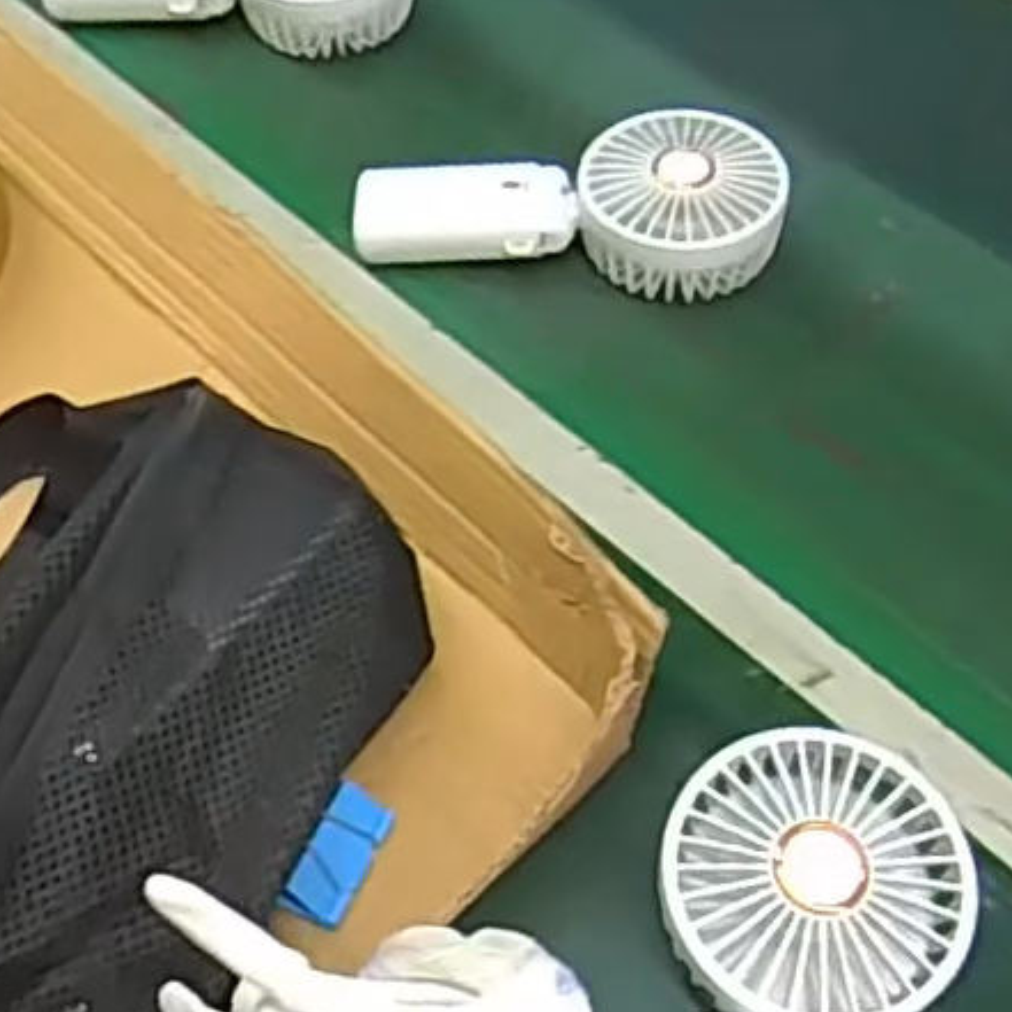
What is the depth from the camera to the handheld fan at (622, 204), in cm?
61.5
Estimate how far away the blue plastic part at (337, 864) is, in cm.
44.4
